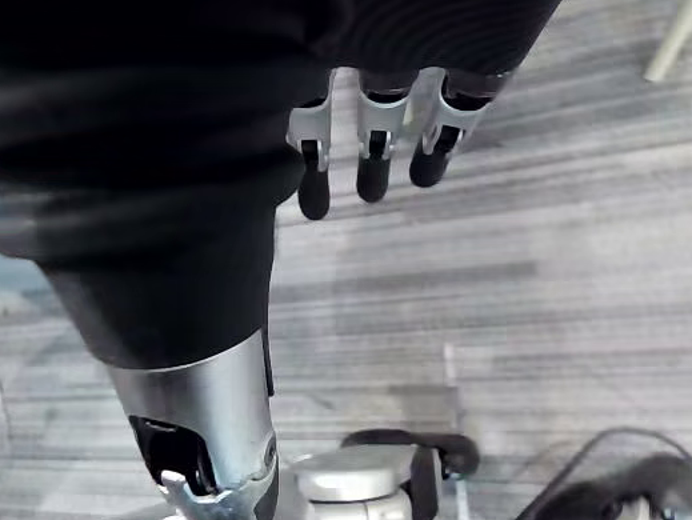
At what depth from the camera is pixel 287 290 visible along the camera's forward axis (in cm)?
62.8

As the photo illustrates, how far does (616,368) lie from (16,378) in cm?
99.0

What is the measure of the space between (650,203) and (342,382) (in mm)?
473

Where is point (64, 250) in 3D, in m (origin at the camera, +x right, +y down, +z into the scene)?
(-0.034, -0.001, 0.048)

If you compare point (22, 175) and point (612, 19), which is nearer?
point (22, 175)

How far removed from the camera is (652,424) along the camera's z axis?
496mm

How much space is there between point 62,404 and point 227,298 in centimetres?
84.0

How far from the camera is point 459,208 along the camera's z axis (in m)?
0.593

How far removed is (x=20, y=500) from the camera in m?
0.675

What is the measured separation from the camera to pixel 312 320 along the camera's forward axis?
611 millimetres

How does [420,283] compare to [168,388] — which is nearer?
[168,388]

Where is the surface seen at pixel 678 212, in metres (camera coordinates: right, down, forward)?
(0.422, -0.060, 0.533)

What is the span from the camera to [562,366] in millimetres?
530

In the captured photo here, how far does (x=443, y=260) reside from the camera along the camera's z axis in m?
0.585

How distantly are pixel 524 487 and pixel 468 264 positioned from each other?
296mm

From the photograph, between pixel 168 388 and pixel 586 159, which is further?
pixel 586 159

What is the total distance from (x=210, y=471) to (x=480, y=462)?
21.51 inches

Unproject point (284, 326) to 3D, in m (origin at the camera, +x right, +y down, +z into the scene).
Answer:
(-0.095, 0.103, 0.619)

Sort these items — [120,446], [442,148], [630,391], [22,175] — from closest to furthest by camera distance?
[22,175], [442,148], [630,391], [120,446]

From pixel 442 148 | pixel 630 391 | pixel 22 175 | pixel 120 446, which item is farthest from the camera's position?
pixel 120 446

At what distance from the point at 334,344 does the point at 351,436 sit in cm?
13.2

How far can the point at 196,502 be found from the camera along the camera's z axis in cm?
8.3

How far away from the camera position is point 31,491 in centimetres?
67.4
